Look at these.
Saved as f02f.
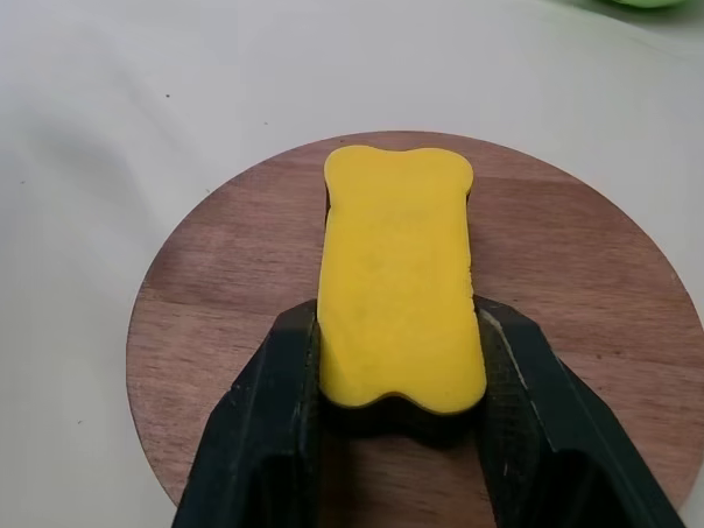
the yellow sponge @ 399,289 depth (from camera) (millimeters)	89
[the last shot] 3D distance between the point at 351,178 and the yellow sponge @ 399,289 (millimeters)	32
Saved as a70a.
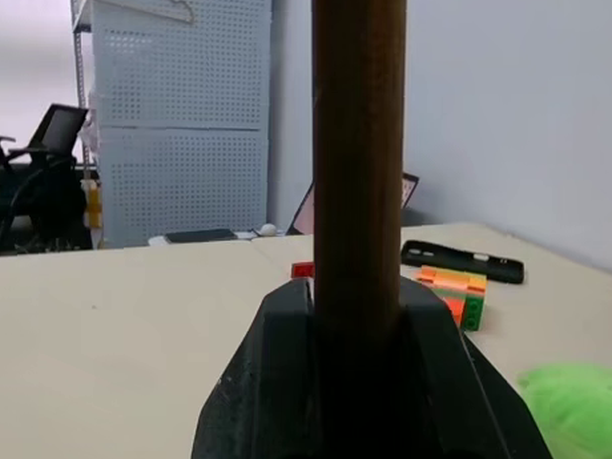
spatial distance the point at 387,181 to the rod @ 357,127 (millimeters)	8
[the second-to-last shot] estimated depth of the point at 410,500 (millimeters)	83
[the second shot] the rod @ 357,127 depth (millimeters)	67
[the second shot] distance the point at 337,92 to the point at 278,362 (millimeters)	35
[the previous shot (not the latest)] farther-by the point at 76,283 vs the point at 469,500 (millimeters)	46
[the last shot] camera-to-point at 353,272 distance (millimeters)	71
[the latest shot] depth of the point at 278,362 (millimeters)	66
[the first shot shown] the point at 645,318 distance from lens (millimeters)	108
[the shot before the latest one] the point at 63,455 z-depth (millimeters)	99
